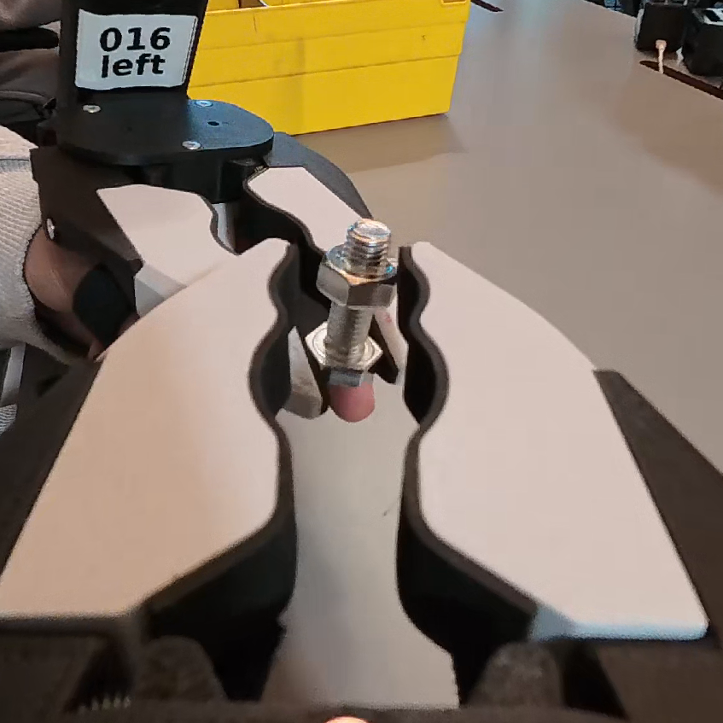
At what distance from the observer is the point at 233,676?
0.700 feet

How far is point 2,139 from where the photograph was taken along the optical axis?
30.1 centimetres

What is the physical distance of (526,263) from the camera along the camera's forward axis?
39.2 cm

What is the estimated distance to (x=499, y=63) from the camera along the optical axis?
70.2cm

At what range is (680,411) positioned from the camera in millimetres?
301

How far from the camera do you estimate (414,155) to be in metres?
0.510

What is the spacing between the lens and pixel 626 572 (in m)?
0.072

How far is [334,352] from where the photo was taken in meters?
0.157

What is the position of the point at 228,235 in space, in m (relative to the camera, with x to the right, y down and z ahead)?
(-0.045, -0.044, 0.226)

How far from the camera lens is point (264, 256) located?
0.119 meters
